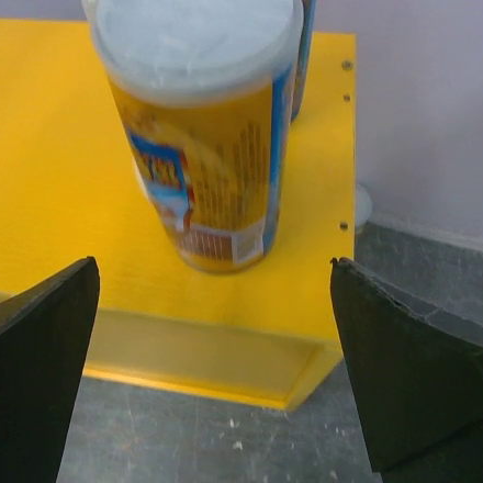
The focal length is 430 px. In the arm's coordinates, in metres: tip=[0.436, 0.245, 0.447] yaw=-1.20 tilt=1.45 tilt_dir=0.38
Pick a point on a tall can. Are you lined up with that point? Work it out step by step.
Tall can: pixel (198, 33)
Going straight down, the gripper lands at: (237, 424)
Gap right in the image: about 0.000 m
Gap up in the image: about 0.046 m
Image right, in the arm's axes = (cos(yaw), sin(yaw)) = (cos(-1.20), sin(-1.20)) = (0.362, -0.932)
Image up, in the arm's axes = (-sin(yaw), cos(yaw)) = (0.932, 0.362)
Move = gap right * image right + gap up * image up = 0.000 * (0.362, -0.932) + 0.046 * (0.932, 0.362) = (0.043, 0.017) m
Goal = tip + move = (0.436, 0.245) + (0.043, 0.017) = (0.479, 0.262) m
Length of the move = sqrt(0.043^2 + 0.017^2) = 0.046 m
Lined up (within 0.02 m)? 0.046 >= 0.02, so no
